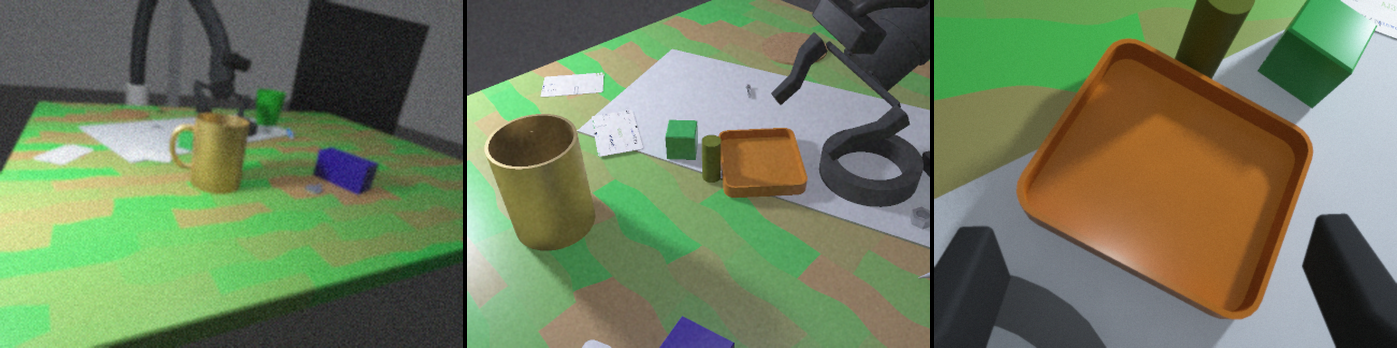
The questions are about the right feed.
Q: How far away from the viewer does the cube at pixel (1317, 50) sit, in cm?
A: about 17.0 cm
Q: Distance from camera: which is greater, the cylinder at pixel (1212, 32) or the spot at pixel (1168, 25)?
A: the spot at pixel (1168, 25)
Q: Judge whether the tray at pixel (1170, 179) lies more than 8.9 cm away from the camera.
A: yes
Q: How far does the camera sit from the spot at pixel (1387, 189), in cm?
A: about 19.4 cm
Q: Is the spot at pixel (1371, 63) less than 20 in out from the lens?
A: yes
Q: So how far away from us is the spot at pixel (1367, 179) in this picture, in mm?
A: about 193 mm
